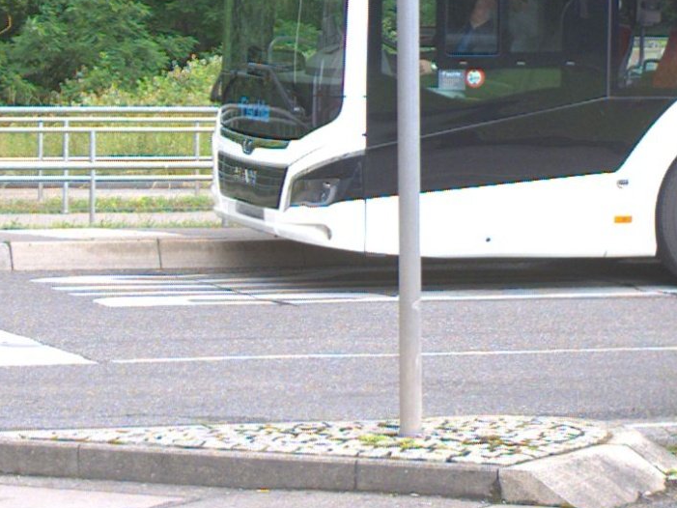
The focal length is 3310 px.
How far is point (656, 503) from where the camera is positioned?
11.0m

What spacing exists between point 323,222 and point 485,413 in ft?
20.5

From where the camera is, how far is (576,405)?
14.2m

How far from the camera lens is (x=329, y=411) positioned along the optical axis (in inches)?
547

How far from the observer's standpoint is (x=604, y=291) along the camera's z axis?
66.9ft

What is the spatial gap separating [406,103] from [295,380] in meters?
4.92

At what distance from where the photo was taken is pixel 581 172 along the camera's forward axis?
19973 mm

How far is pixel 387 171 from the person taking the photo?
64.4ft

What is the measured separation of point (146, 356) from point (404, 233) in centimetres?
389

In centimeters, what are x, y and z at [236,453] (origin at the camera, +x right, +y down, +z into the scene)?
(-35, 68, 1134)

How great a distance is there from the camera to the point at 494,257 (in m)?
19.9

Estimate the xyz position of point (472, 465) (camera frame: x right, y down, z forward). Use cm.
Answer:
(44, 70, 1101)

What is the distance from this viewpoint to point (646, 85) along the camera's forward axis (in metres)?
20.0

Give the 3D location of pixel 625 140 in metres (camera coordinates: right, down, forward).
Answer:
(1.73, -0.68, 20.00)

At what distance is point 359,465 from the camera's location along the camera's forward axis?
11.0 meters

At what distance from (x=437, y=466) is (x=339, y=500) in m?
0.35

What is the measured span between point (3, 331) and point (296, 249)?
16.3 feet

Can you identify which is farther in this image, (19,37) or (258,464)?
(19,37)

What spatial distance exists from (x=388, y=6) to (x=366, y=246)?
1435 millimetres
